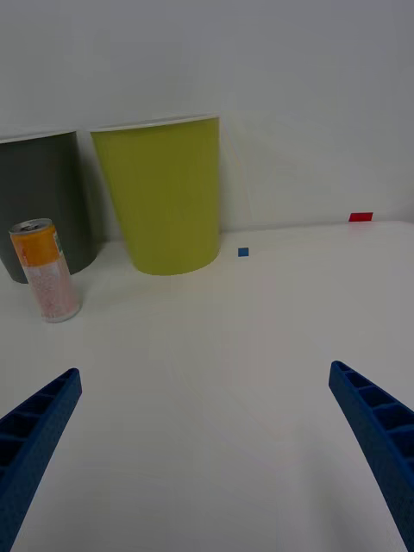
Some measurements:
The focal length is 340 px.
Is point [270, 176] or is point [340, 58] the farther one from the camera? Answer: point [270, 176]
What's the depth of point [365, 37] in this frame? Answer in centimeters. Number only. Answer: 53.1
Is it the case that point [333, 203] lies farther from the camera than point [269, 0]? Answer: Yes.
